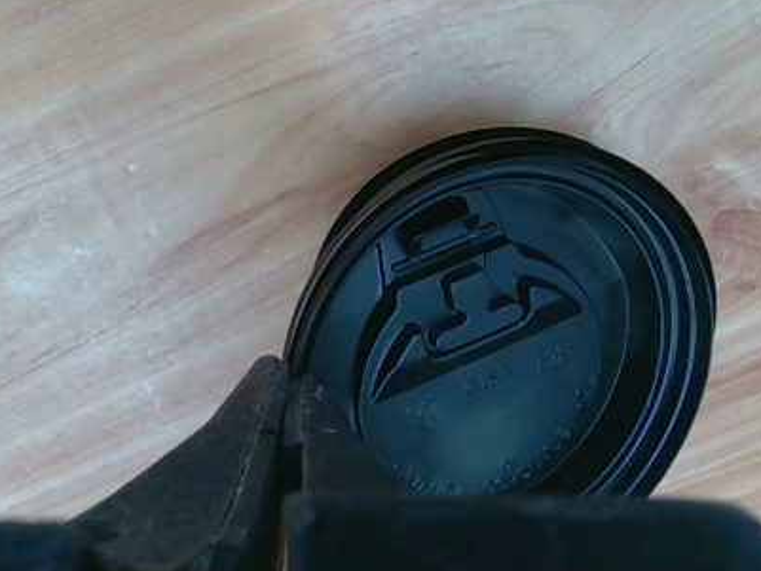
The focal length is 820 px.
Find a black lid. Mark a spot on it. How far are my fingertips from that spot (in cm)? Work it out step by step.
Where the fingertips would meet: pixel (289, 377), depth ≈ 14.9 cm
Black lid: pixel (505, 319), depth ≈ 17.0 cm
Ahead = object depth - fingertip depth = 17.0 - 14.9 = 2.1 cm
Right of the fingertips ≈ 4.4 cm
Down from the fingertips ≈ -0.9 cm
Distance = sqrt(ahead^2 + right^2 + down^2) = sqrt(2.1^2 + 4.4^2 + (-0.9)^2) = 5.0 cm
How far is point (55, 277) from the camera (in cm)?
20.6
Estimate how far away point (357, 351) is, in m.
0.167
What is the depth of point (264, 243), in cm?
20.5
